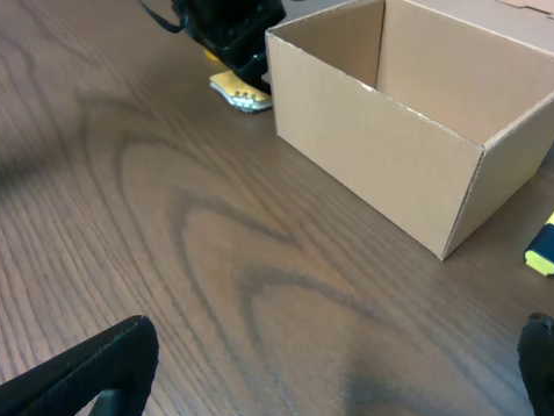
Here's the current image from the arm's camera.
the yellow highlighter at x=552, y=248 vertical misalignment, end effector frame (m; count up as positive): -0.060
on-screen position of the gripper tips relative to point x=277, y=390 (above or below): above
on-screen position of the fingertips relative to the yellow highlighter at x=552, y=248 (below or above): below
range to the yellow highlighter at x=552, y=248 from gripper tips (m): 0.218
